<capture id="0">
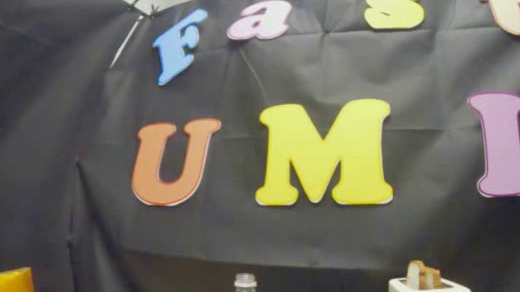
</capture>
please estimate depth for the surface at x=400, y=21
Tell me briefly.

888 mm from the camera.

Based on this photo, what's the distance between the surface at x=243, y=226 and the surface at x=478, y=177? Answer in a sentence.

The distance is about 588 mm.

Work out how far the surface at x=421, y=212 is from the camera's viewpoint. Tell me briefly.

Looks like 627 mm.

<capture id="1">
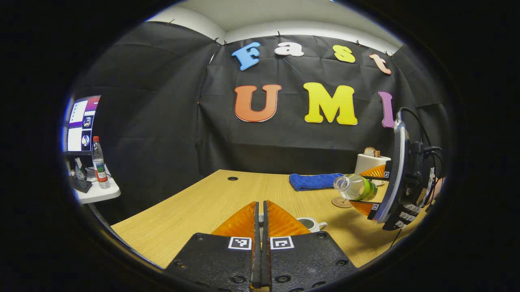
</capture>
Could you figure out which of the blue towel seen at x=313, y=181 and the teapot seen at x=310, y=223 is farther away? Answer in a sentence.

My answer is the blue towel.

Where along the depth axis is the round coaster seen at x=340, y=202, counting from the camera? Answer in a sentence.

It's roughly 339 mm from the lens.

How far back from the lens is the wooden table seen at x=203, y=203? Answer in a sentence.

The wooden table seen at x=203, y=203 sits about 343 mm away.

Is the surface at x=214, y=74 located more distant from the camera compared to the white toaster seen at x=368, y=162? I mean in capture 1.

yes

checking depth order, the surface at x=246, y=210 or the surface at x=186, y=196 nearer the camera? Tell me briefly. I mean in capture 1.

Closer: the surface at x=246, y=210

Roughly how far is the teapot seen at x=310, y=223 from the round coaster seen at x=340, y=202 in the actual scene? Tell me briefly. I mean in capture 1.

Roughly 225 mm in a straight line.

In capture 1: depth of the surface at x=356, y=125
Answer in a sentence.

It's 609 mm away.

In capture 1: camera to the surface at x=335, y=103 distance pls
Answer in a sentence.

The depth is 640 mm.

